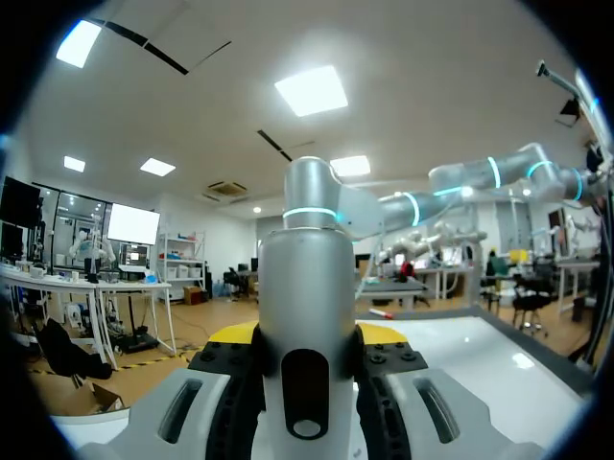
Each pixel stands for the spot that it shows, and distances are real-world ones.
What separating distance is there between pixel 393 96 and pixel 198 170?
3289 millimetres

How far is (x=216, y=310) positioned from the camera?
351.9 cm

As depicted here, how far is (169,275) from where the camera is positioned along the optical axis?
3518 mm

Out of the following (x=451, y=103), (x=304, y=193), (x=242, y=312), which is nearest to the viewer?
(x=304, y=193)

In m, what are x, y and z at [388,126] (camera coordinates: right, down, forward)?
(0.978, -1.428, 2.198)

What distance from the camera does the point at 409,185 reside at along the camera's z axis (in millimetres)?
3810

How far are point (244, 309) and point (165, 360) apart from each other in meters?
2.629

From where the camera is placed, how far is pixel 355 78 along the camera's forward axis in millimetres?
1484

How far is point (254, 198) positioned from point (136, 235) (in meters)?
3.384

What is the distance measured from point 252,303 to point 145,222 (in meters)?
3.343

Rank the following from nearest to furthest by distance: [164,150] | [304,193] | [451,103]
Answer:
[304,193]
[451,103]
[164,150]

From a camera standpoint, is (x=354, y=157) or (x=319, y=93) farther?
(x=354, y=157)

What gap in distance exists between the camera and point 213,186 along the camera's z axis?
12.817 feet

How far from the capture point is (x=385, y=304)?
3.990 m

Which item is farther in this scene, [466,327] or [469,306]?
[469,306]

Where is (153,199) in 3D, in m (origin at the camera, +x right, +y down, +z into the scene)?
(-3.962, -0.933, 3.877)

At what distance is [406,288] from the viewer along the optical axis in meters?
1.515

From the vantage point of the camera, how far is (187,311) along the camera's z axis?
304.8cm

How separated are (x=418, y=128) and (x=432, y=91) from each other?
0.716 metres

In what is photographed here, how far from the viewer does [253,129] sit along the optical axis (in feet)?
7.494

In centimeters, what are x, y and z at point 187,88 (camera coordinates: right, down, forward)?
(-127.7, -152.9, 136.8)

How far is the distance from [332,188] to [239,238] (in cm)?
574.0

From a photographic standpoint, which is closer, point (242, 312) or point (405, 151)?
point (405, 151)
